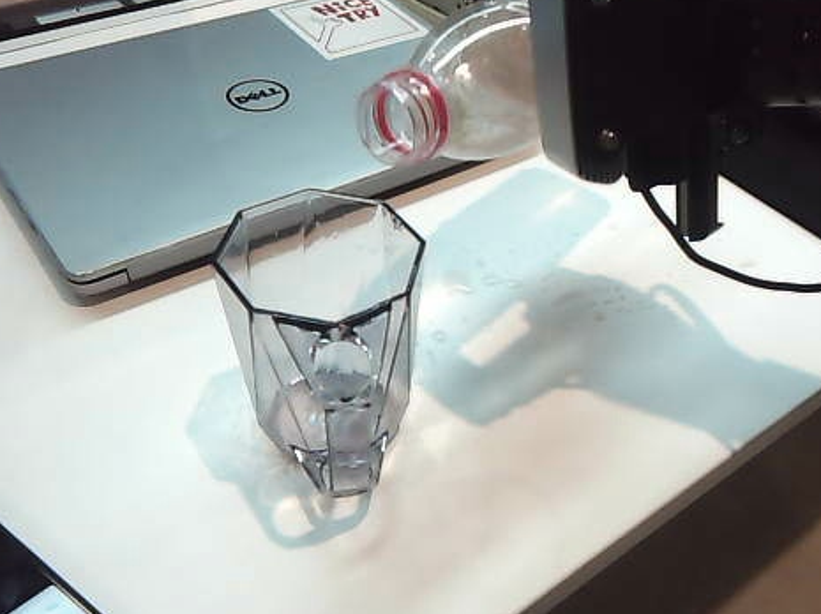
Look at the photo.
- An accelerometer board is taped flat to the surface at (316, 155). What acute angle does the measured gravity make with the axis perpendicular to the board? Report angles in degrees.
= 0
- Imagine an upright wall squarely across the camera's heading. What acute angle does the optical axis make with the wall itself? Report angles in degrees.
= 46
